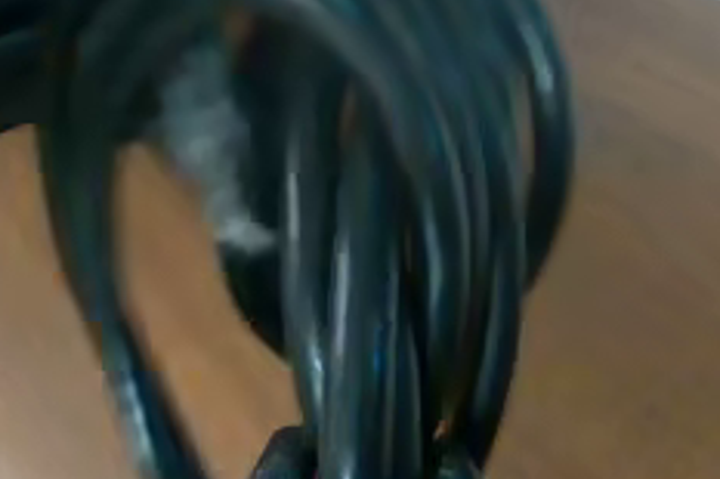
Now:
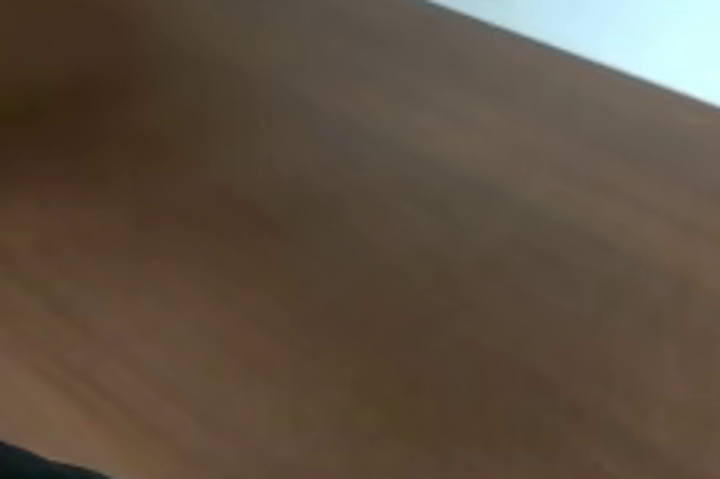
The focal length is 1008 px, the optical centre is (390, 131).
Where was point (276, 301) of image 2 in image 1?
hidden
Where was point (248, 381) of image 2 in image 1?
hidden
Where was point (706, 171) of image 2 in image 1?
out of view
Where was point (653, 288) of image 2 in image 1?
out of view
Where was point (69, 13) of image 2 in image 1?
out of view
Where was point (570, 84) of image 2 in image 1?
out of view
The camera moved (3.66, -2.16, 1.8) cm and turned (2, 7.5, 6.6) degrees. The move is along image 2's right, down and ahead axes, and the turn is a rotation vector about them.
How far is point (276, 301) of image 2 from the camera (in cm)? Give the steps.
Same point in image 1: hidden, so can't triangulate
Depth by eye ≈ 60.2 cm
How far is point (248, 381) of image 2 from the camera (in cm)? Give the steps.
Same point in image 1: hidden, so can't triangulate
Depth by eye ≈ 55.8 cm
